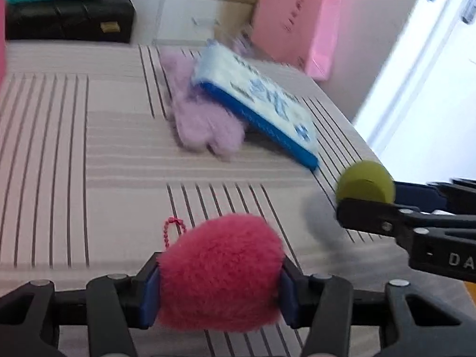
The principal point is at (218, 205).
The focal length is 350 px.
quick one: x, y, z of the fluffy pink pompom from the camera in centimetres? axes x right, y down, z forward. (0.2, 3.5, 13.1)
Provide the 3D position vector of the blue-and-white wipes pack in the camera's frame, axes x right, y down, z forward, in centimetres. (0.7, -8.0, 26.6)
